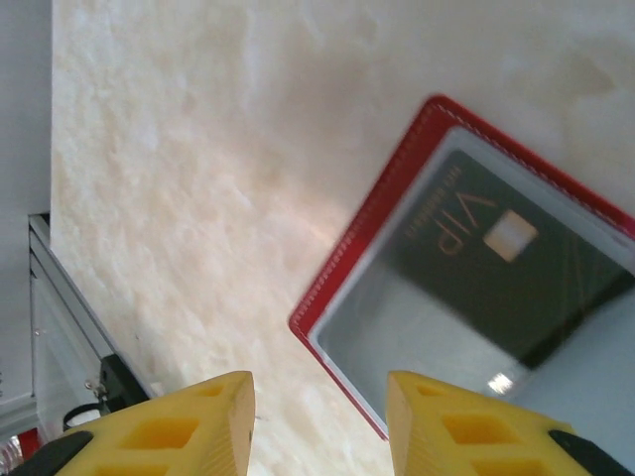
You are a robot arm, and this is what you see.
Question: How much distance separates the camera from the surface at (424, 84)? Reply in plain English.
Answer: The surface at (424, 84) sits about 118 mm away.

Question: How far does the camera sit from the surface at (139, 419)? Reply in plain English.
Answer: Roughly 69 mm.

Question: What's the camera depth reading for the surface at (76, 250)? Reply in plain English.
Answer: Estimated at 337 mm.

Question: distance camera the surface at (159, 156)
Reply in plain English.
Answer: Approximately 225 mm.

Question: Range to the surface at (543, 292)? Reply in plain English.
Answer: Depth: 97 mm.

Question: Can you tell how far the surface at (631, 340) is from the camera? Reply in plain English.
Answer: Its depth is about 88 mm.

